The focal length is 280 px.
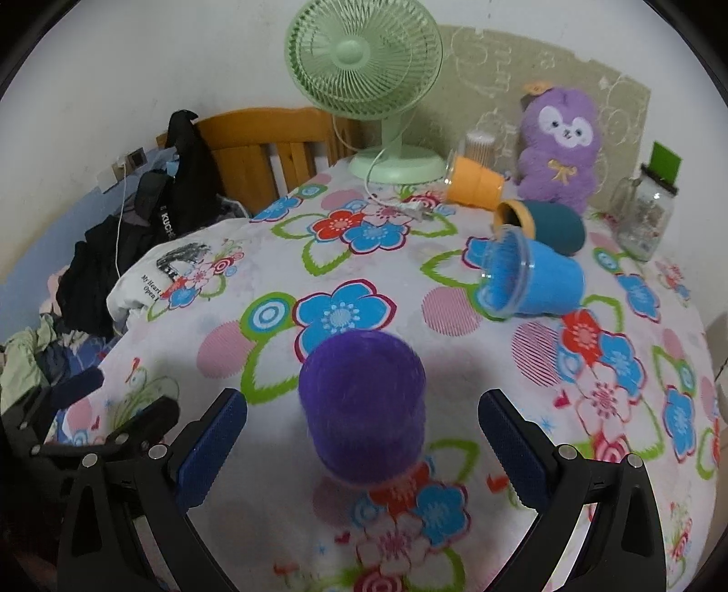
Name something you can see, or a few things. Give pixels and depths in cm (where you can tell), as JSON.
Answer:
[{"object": "glass jar", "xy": [643, 218]}, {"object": "purple cup", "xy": [364, 405], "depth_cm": 10.6}, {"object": "purple plush toy", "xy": [562, 150], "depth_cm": 28.0}, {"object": "blue cup", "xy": [530, 280], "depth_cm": 17.6}, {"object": "green fan", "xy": [368, 73], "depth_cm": 25.7}, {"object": "orange cup", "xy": [476, 181], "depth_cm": 30.9}]

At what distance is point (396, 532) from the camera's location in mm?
127

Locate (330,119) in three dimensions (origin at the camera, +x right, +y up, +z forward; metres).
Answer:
(-0.065, 0.403, 0.487)

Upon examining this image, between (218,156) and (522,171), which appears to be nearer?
(522,171)

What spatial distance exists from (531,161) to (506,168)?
0.12 m

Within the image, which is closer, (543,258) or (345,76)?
(543,258)

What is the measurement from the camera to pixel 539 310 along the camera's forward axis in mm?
198

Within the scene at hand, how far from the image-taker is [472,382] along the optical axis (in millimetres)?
188

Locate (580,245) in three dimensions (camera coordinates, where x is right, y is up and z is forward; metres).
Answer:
(0.260, 0.079, 0.250)

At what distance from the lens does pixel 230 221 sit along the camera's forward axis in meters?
0.63

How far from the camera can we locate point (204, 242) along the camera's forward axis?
0.53 meters

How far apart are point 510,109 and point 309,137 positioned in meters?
0.44

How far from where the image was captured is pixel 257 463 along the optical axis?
0.525 ft

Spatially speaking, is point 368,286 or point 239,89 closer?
point 368,286

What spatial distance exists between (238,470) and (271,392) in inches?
2.55

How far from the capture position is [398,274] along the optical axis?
267 mm

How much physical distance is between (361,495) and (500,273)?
216 millimetres

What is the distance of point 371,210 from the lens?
1.157 feet
